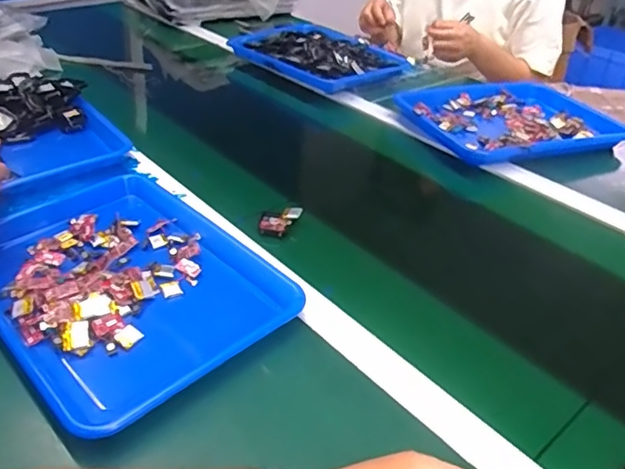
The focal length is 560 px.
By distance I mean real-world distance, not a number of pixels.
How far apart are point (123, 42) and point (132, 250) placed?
975 mm

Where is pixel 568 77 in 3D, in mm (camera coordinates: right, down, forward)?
(1116, -687, 2530)

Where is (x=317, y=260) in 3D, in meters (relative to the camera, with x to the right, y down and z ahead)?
(0.006, 0.032, 0.674)

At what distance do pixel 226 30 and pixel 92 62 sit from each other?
405 mm

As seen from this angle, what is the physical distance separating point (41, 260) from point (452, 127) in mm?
639

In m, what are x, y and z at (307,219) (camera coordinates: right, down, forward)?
(-0.006, -0.019, 0.688)

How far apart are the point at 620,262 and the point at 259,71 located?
2.399ft

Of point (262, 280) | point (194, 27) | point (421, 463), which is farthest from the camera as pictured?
point (194, 27)

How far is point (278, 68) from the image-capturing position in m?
1.068

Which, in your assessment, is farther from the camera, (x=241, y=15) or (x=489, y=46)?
(x=241, y=15)

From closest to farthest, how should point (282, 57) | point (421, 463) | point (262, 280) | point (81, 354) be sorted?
point (421, 463)
point (81, 354)
point (262, 280)
point (282, 57)

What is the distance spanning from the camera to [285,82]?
1084 millimetres

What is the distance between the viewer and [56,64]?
40.20 inches

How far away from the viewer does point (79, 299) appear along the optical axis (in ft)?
1.695

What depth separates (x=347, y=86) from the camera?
0.998m

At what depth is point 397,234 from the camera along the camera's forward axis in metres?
1.585

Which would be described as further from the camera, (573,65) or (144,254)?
(573,65)

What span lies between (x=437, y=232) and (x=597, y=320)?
1.473 feet

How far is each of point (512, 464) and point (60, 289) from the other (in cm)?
42.4

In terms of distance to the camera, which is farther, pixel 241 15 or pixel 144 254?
pixel 241 15

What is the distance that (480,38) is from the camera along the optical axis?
1093 mm

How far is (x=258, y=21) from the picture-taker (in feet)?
4.499

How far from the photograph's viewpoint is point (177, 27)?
127.3 centimetres
